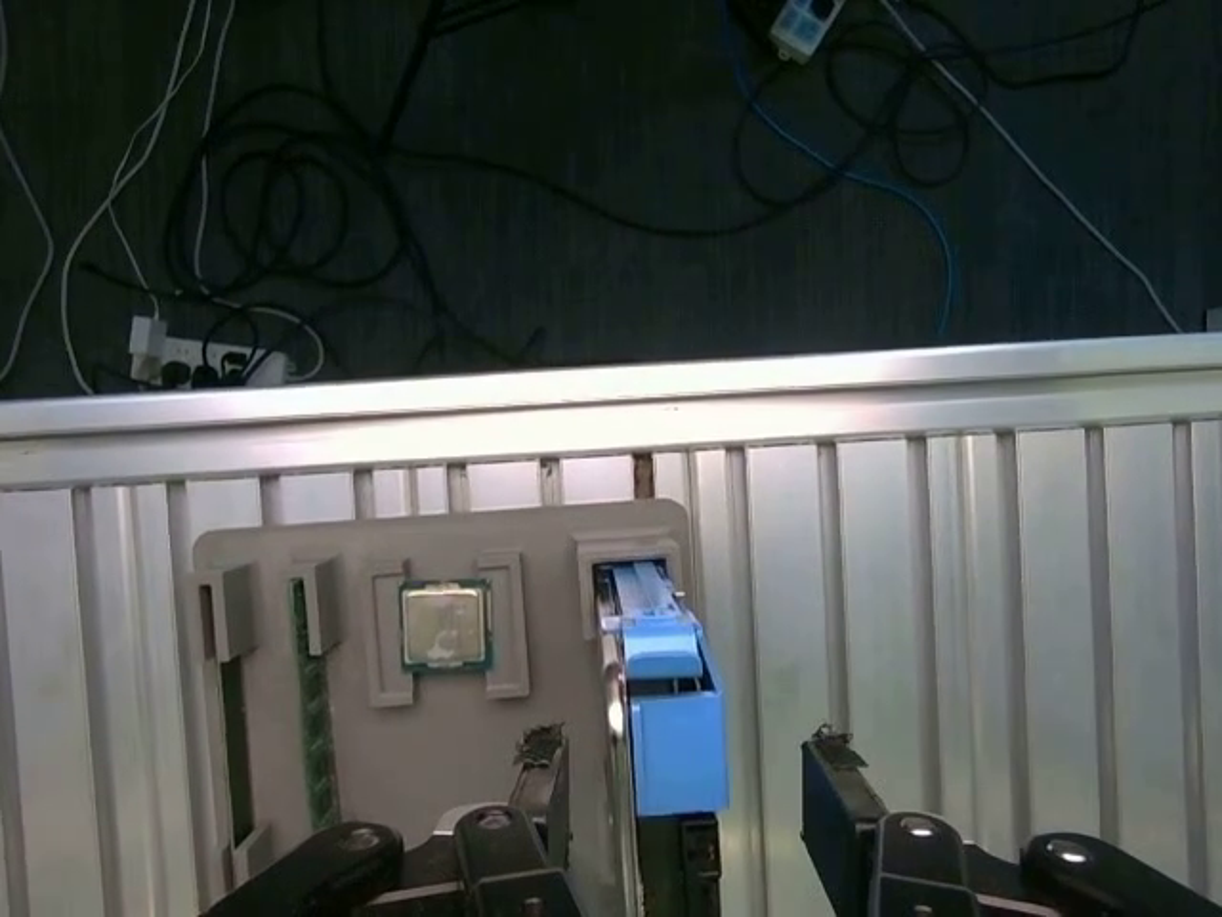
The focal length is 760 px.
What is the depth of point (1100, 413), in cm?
32.8
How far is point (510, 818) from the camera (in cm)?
10.4
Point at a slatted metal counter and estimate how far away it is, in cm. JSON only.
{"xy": [953, 575], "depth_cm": 32.9}
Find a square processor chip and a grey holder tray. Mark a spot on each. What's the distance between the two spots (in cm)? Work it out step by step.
Square processor chip: pixel (443, 623), depth ~ 30.2 cm
Grey holder tray: pixel (344, 554), depth ~ 31.1 cm
Difference across the image ~ 5.0 cm
Depth difference = 31.1 - 30.2 = 0.9 cm
Straight-line distance = sqrt(difference across the image**2 + depth difference**2) = sqrt(5.0**2 + 0.9**2) = 5.1 cm
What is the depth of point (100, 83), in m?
1.130
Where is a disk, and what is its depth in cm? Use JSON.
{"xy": [659, 661], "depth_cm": 16.1}
